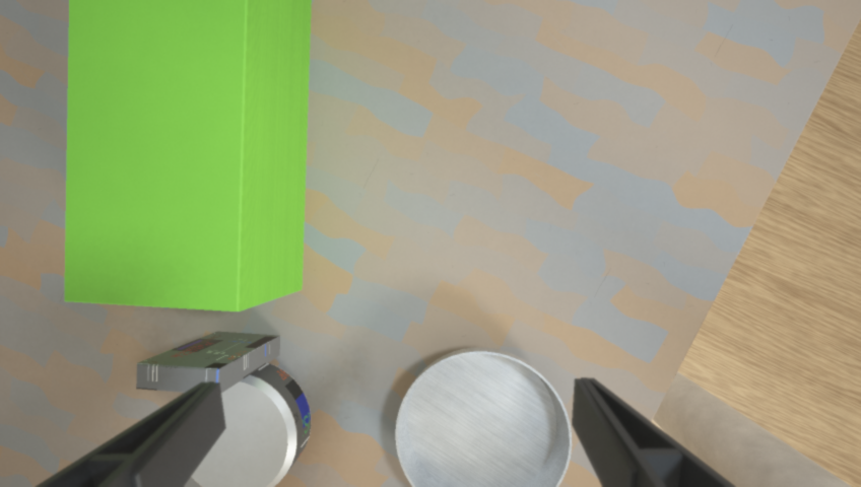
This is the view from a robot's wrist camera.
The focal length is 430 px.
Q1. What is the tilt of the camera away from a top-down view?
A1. 5°

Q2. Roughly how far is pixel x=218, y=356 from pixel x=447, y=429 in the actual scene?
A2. 15.6 centimeters

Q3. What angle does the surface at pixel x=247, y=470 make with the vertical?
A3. 90°

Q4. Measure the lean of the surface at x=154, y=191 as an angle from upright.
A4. 90°

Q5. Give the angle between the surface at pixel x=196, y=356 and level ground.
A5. 90°

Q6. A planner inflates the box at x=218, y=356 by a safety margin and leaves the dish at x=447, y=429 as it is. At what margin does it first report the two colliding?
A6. 9.6 centimeters

